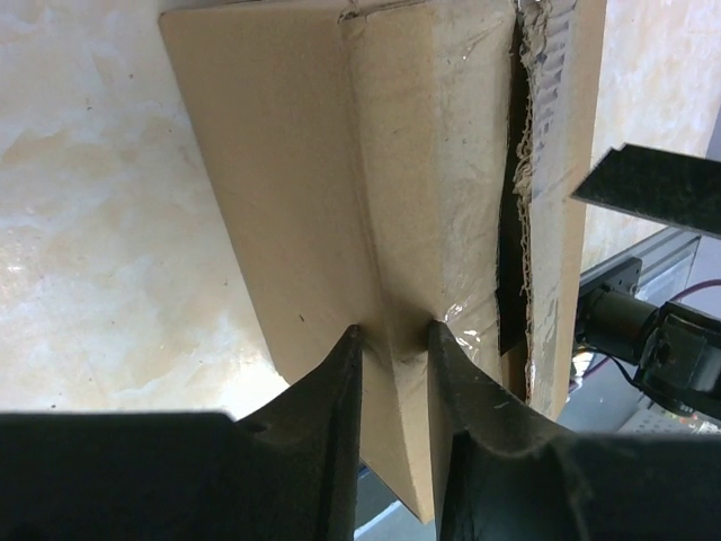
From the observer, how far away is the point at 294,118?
0.128 meters

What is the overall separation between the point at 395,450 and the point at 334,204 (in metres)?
0.095

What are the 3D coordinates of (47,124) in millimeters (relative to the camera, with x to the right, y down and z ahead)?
(-104, -49, 170)

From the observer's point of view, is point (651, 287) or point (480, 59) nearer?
point (480, 59)

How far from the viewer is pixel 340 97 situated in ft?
0.353

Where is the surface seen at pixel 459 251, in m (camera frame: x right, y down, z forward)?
(0.029, -0.005, 0.143)

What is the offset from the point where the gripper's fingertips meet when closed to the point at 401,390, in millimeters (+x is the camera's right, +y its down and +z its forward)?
(1, 18, 2)

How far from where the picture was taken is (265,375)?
0.267 m

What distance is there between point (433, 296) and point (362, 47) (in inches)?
2.82

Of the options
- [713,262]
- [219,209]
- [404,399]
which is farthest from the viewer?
[713,262]

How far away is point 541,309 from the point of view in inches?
6.90

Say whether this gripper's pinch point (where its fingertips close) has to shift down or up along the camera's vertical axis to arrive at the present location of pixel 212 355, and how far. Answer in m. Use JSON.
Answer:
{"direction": "down", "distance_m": 0.022}

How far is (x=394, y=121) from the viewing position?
0.112m

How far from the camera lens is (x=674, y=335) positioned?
0.395 metres

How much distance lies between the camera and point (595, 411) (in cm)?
63.1

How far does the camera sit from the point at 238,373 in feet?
0.837

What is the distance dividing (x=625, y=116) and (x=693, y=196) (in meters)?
0.369

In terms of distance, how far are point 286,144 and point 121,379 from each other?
0.142 meters

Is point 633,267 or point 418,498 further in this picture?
point 633,267

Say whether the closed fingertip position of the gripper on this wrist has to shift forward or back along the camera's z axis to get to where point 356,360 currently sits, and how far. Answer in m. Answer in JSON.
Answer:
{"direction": "back", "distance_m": 0.028}

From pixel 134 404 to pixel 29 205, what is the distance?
9.8cm

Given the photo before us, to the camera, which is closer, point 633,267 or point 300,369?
point 300,369

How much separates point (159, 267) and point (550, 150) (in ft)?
0.528

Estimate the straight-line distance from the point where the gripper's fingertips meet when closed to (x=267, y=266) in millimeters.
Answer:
72

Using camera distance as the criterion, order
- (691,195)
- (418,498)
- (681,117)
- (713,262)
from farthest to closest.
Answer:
(713,262) > (681,117) > (418,498) > (691,195)

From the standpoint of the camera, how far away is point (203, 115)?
0.181 metres

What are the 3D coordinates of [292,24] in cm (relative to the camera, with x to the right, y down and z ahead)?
(-1.5, -5.5, 11.0)
